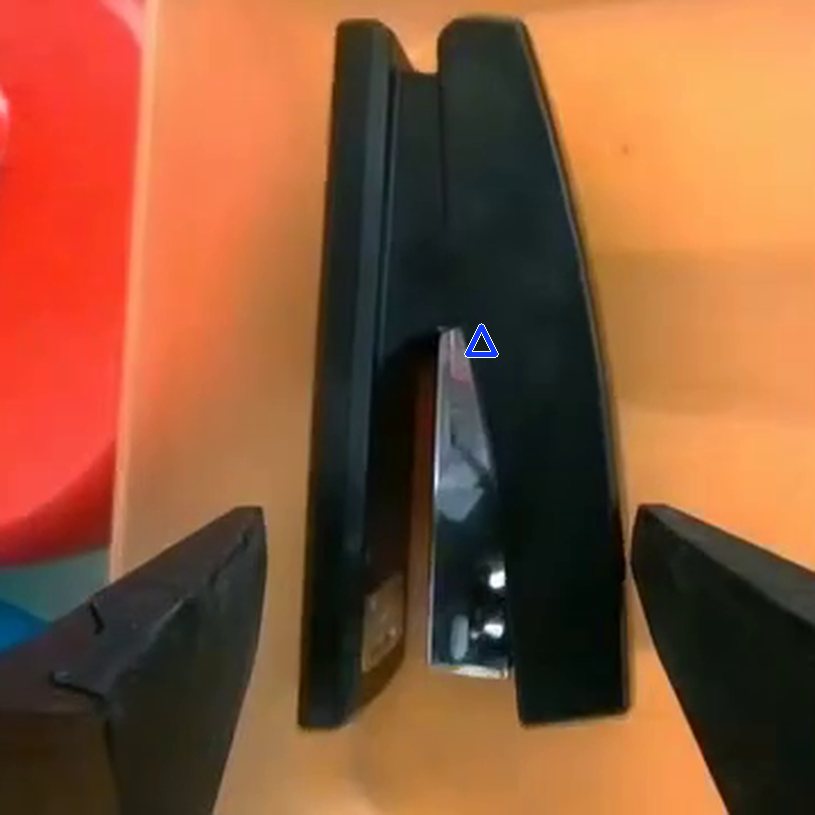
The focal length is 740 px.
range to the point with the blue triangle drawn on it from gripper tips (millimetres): 30
